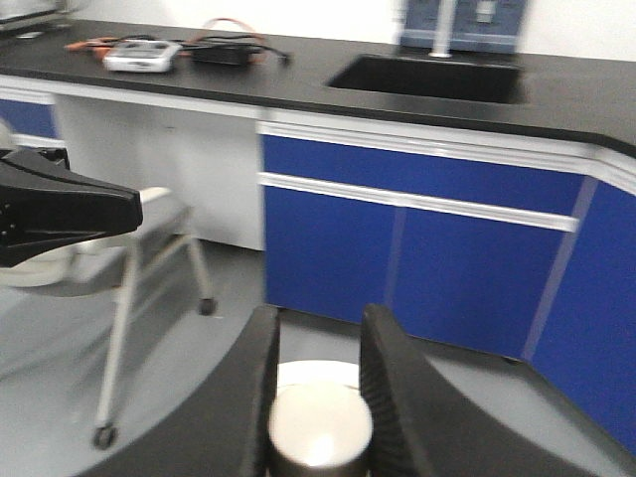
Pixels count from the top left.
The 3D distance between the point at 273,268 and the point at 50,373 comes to 0.70 m.
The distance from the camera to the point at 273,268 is 1.47 m.
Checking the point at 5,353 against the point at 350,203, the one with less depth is the point at 350,203.
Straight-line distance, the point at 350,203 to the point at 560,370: 0.68 m.
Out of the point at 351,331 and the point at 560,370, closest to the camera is the point at 560,370.
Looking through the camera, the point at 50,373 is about 1.42 m away.
